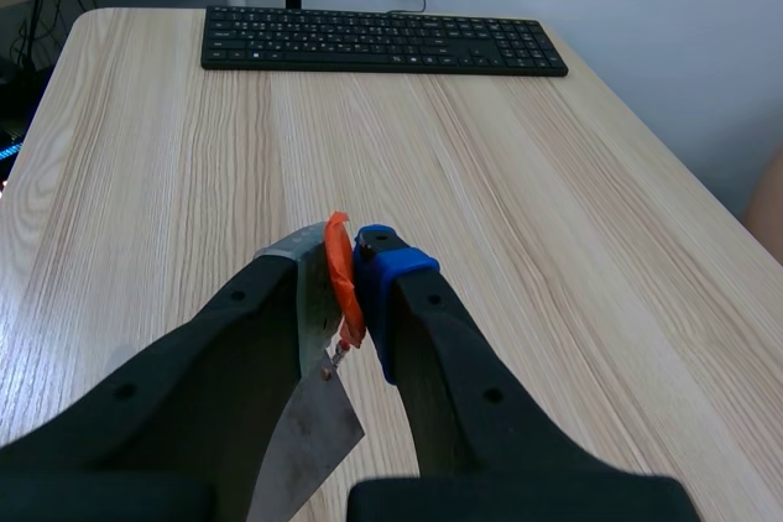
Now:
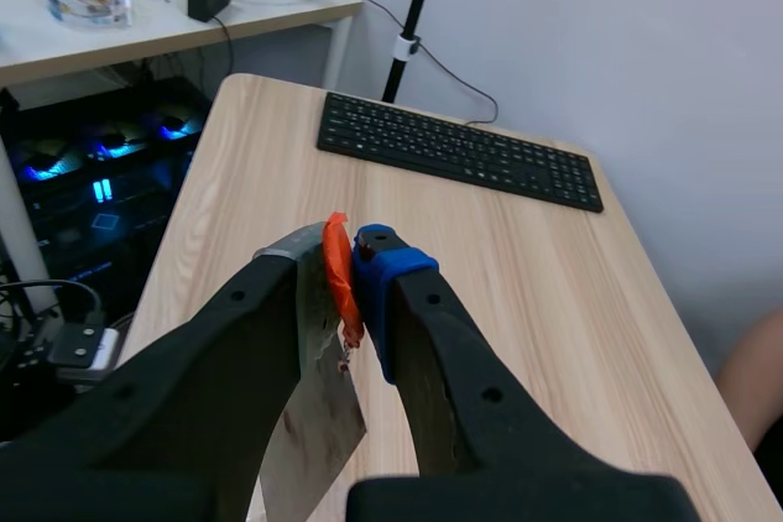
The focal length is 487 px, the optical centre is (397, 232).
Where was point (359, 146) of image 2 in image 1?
[255, 55]
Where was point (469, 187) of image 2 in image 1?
[401, 76]
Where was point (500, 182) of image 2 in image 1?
[438, 64]
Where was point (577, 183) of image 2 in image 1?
[530, 49]
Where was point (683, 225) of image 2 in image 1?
[664, 75]
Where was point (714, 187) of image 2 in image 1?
[690, 17]
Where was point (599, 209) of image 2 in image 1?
[563, 72]
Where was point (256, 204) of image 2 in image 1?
[127, 141]
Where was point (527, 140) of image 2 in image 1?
[461, 16]
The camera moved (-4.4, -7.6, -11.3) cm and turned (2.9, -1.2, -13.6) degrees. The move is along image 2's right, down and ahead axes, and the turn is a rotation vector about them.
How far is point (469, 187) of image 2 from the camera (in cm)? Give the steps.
Match in image 1: (401, 76)
Lens distortion: small
Without the rotation = (401, 76) rotated by (-2.9, 1.2, 13.6) degrees = (444, 109)
Shift in y = 109 - 187 = -78 px
Pixels from centre = 109 - 232 = -123 px
Depth = (focal length · move down - pixels from centre · move ahead) / shift = (487 · (-7.6) - (-123) · (-11.3)) / (-78) = (-3701.2 - 1389.9) / (-78) = -5091.1 / (-78) = 65.3 cm
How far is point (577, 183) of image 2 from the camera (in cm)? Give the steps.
Match in image 1: (530, 49)
Lens distortion: small
Without the rotation = (530, 49) rotated by (-2.9, 1.2, 13.6) degrees = (575, 112)
Shift in y = 112 - 183 = -71 px
Pixels from centre = 112 - 232 = -120 px
Depth = (focal length · move down - pixels from centre · move ahead) / shift = (487 · (-7.6) - (-120) · (-11.3)) / (-71) = (-3701.2 - 1356) / (-71) = -5057.2 / (-71) = 71.2 cm
